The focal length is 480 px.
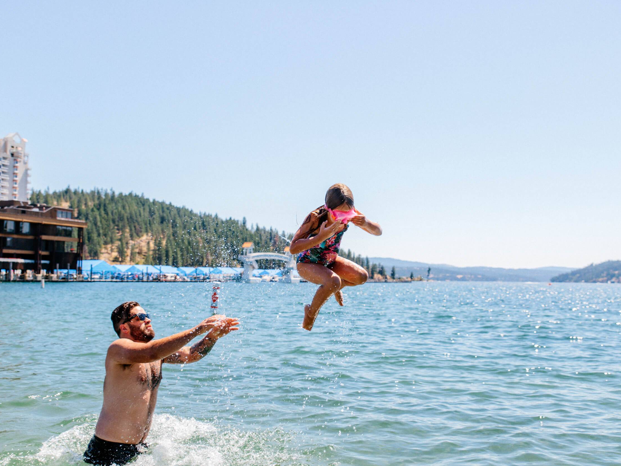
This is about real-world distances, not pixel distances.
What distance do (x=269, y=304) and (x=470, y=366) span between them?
88.2ft

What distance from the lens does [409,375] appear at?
47.2 ft

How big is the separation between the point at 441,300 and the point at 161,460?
65038 mm

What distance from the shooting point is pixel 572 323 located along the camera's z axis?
1362 inches

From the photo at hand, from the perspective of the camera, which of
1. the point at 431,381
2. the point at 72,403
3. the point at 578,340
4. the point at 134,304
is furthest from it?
the point at 578,340

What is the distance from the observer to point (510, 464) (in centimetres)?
795

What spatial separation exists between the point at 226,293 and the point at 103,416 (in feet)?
112

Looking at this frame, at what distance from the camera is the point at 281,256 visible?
12422mm

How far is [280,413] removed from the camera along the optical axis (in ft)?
33.9

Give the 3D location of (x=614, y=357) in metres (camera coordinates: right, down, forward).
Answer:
(11.74, 4.82, 18.65)

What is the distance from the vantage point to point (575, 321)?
36398 mm

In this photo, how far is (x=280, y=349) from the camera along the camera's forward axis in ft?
57.2

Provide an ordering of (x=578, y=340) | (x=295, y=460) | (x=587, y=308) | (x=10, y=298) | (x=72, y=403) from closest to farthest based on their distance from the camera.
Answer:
1. (x=295, y=460)
2. (x=72, y=403)
3. (x=578, y=340)
4. (x=10, y=298)
5. (x=587, y=308)

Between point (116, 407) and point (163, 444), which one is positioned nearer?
point (116, 407)

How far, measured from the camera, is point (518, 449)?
28.1 ft

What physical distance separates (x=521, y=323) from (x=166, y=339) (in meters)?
32.6

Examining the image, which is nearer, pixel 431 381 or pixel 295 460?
pixel 295 460

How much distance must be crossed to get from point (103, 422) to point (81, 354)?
11798 mm

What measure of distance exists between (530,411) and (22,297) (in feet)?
148

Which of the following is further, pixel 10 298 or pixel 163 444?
pixel 10 298

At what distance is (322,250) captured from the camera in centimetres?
678

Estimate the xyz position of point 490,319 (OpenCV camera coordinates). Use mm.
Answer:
(13680, 6553, 36618)

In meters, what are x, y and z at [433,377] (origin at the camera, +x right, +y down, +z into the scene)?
(3.62, 4.25, 14.16)
